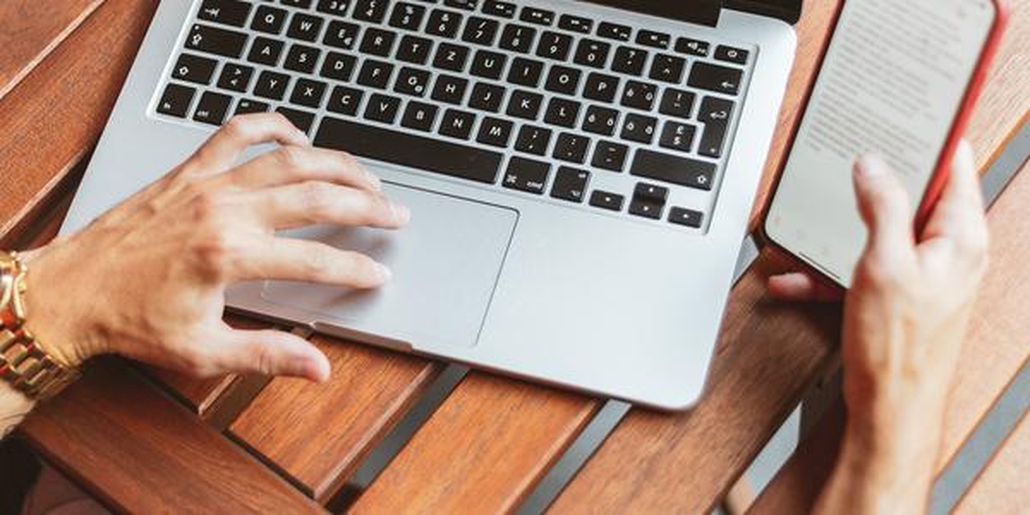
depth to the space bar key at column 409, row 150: 88.3 centimeters
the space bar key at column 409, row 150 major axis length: 9.2 centimeters
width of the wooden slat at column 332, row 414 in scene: 6.4 centimeters
